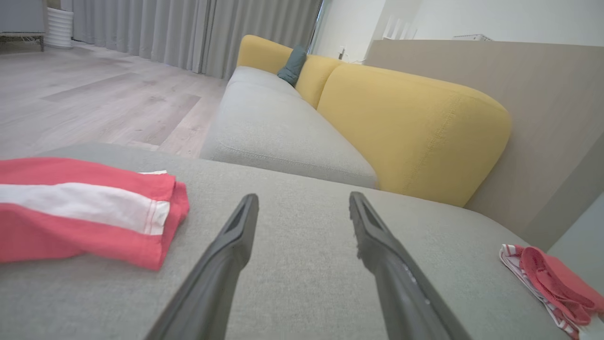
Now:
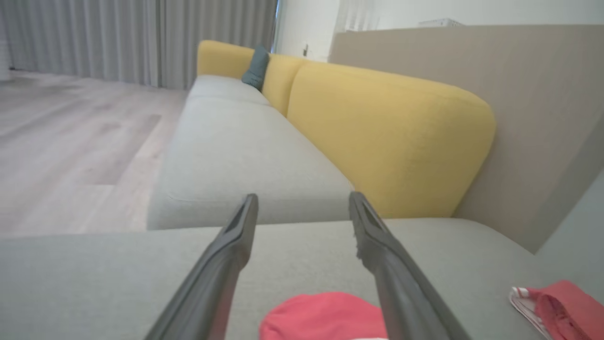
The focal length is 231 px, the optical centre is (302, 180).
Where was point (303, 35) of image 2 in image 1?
[341, 39]
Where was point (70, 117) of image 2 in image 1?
[122, 86]
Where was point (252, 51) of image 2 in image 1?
[290, 50]
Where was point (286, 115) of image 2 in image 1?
[316, 108]
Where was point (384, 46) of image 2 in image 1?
[418, 55]
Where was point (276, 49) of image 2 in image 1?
[313, 50]
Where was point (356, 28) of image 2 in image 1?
[393, 37]
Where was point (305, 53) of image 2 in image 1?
[340, 56]
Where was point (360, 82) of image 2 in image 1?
[391, 80]
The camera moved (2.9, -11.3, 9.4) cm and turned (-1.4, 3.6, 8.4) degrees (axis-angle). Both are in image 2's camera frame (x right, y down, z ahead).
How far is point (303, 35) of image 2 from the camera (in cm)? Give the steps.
Match in image 1: (341, 39)
Lens distortion: small
Without the rotation = (341, 39) rotated by (1.4, -3.6, -8.4) degrees = (305, 29)
Shift in y = 29 - 35 = -6 px, too small to triangulate
Estimated depth ~ 221.2 cm
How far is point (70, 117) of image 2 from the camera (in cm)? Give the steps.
Match in image 1: (122, 86)
Lens distortion: too large to triangulate
Estimated depth ~ 158.2 cm
